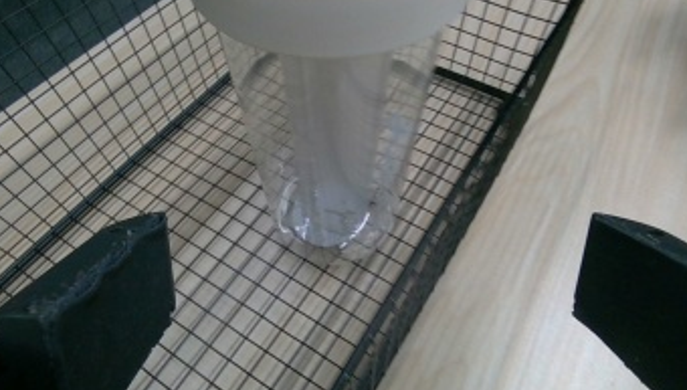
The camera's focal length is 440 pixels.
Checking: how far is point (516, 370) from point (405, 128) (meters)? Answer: 0.140m
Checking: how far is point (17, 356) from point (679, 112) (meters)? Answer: 0.389m
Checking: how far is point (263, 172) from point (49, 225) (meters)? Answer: 0.168m
